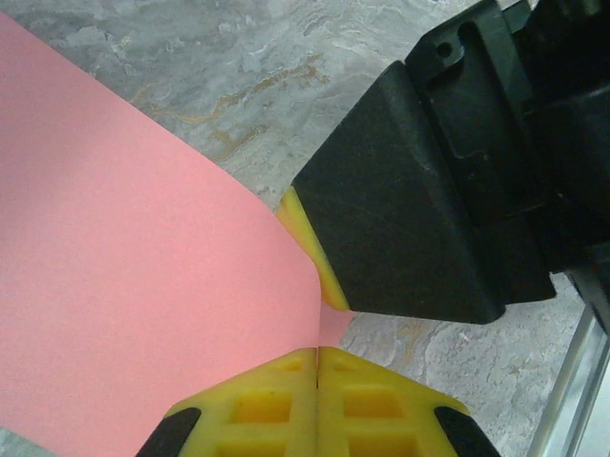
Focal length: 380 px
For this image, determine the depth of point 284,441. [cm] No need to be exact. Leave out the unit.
6

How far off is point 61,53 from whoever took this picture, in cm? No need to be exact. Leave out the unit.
13

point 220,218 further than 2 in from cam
yes

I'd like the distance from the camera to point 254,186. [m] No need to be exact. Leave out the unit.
0.15

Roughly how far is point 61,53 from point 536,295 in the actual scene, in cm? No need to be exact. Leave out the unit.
16

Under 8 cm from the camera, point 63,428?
no

